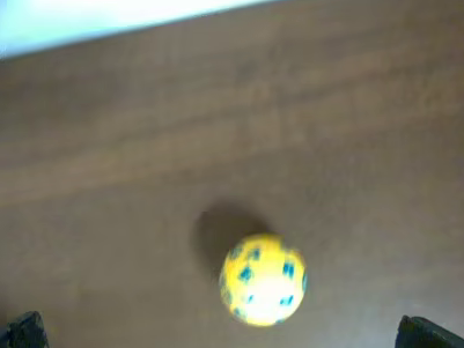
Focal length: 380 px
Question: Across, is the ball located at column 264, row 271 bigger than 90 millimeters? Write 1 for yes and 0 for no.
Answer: 0

